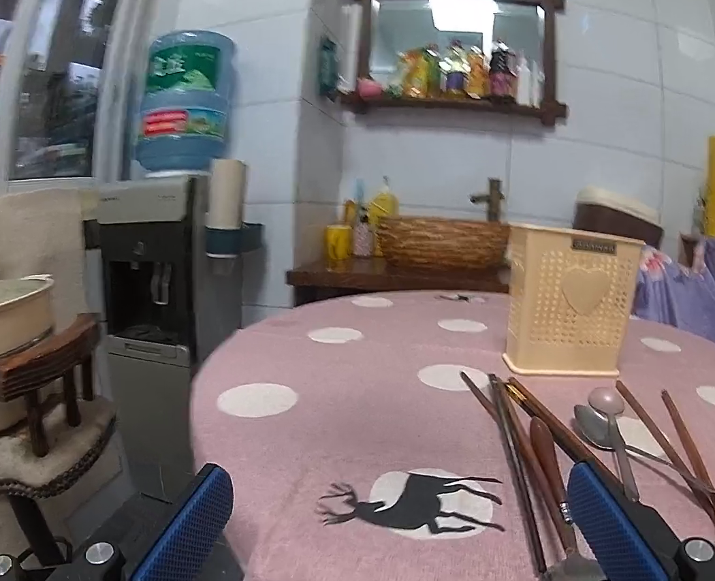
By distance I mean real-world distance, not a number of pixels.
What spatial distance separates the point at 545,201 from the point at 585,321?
1.098 meters

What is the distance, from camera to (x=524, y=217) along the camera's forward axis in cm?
137.7

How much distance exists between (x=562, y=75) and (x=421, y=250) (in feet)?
2.991

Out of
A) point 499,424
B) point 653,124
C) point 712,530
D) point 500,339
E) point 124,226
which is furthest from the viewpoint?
point 653,124

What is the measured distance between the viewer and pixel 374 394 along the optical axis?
0.369m

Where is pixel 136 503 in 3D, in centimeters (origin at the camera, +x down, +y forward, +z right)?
(64.6, 107.5, -73.2)

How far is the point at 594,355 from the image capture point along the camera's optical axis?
40.1 centimetres

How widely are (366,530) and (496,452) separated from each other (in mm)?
121

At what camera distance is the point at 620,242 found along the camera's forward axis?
371mm

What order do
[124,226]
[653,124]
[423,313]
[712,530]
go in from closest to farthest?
[712,530]
[423,313]
[124,226]
[653,124]

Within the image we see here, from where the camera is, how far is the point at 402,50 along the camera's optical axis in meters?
1.382

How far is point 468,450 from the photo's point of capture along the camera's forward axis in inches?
10.67

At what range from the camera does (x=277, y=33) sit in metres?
1.068

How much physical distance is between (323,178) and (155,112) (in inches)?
23.68

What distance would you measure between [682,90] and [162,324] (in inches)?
76.90

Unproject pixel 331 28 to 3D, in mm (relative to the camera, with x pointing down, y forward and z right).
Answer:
(-895, 1221, -110)

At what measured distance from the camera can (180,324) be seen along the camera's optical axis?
38.67 inches

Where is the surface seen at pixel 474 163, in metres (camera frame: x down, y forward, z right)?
(-0.456, 1.390, 0.400)

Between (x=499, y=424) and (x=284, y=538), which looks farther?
(x=499, y=424)

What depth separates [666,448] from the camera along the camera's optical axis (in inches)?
9.63

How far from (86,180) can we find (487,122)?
1.304 metres

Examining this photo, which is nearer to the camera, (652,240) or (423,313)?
(423,313)

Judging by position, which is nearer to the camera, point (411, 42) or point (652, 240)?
point (652, 240)
